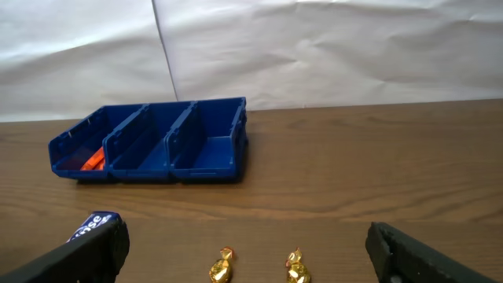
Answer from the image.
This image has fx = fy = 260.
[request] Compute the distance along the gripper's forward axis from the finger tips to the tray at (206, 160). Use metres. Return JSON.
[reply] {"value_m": 0.304}
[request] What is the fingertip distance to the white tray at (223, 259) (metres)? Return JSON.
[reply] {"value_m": null}
